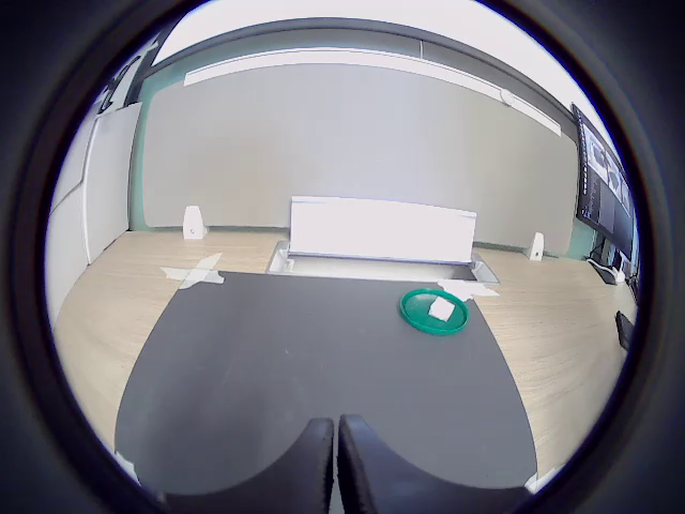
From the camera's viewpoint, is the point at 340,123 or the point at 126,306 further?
the point at 340,123

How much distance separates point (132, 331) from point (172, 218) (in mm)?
297

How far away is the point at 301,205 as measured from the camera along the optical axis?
47.0 cm

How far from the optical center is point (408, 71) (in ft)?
1.185

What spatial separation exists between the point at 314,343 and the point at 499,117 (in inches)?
18.32

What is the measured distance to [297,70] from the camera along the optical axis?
36.0cm

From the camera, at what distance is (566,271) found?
19.16 inches

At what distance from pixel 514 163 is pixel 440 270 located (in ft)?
0.836

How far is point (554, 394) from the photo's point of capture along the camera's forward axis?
201 mm

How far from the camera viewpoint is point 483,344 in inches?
11.51

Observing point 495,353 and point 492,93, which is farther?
point 492,93

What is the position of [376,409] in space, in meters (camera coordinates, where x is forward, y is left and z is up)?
(0.218, -0.025, -0.116)

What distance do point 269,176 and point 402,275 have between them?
0.259m

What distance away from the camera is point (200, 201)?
46.7cm

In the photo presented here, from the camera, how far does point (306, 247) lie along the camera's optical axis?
0.491 m

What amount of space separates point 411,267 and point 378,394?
0.274 metres

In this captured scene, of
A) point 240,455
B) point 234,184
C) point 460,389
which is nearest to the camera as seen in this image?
point 240,455

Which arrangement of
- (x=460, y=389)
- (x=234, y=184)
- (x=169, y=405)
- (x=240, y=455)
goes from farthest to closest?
(x=234, y=184)
(x=460, y=389)
(x=169, y=405)
(x=240, y=455)

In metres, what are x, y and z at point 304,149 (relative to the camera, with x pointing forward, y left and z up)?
(0.433, 0.063, 0.178)

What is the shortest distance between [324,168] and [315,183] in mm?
29

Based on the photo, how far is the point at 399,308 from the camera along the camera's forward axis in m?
0.350

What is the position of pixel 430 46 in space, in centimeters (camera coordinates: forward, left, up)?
(37.5, -16.4, 42.3)

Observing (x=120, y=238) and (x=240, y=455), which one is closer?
(x=240, y=455)
